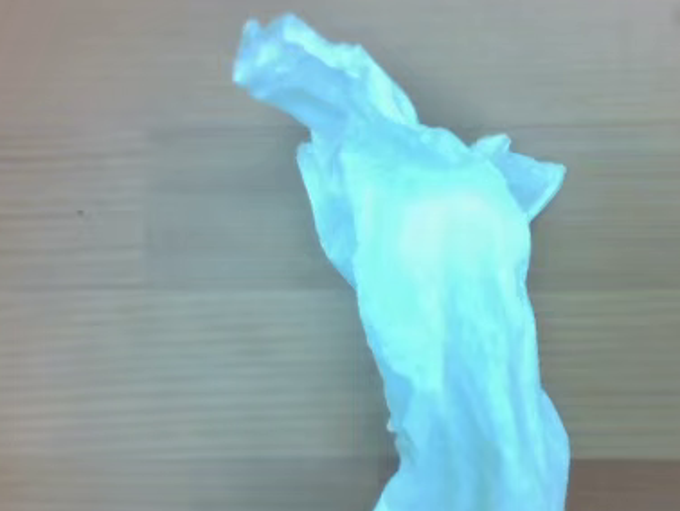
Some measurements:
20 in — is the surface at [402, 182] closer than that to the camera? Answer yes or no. yes
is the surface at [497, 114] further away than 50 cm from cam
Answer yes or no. no
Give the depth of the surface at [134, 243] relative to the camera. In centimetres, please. approximately 26 cm
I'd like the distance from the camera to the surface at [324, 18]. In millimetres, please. approximately 258 mm
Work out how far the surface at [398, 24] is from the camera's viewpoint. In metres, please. approximately 0.26 m
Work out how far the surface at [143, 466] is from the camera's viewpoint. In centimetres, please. approximately 26 cm
